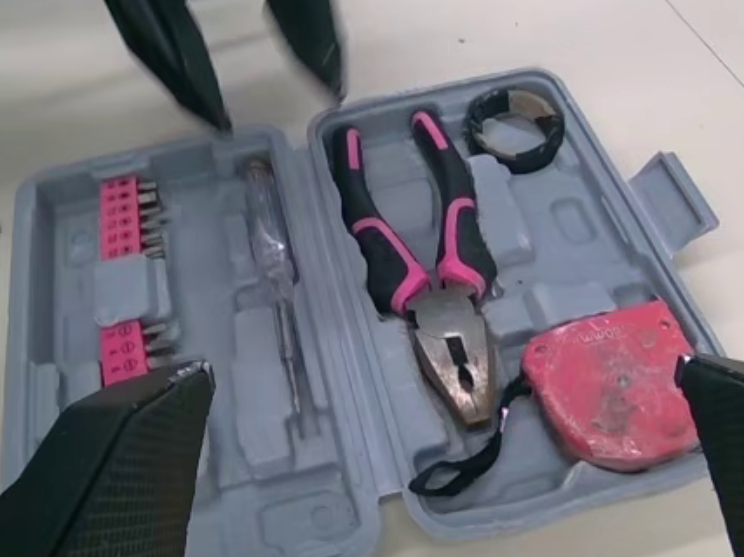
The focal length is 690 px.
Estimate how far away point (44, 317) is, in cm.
26.5
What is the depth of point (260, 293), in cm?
26.9
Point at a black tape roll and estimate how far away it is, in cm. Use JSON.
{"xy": [499, 103], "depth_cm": 31.4}
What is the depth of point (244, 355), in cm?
24.8
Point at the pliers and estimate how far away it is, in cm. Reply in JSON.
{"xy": [448, 324], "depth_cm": 24.9}
